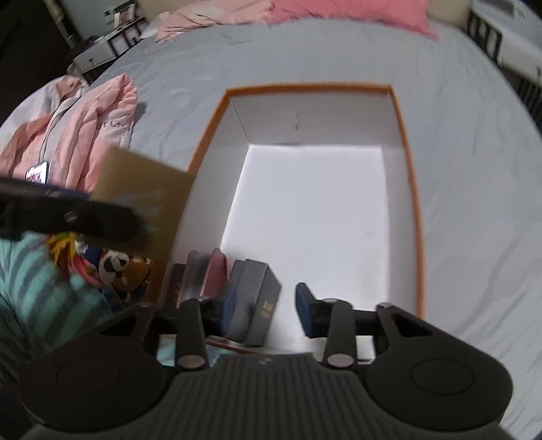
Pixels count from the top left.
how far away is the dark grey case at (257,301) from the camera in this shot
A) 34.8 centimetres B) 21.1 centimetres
B

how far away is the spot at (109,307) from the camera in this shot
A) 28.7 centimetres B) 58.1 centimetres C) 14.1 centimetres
A

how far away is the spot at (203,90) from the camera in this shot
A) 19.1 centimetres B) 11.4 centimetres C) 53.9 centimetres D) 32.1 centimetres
C

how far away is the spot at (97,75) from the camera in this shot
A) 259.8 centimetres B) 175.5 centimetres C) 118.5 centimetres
C

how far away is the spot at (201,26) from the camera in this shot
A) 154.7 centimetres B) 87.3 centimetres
B

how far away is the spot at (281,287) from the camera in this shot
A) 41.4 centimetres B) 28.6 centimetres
B

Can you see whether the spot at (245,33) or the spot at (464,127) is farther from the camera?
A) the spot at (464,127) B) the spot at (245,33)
B

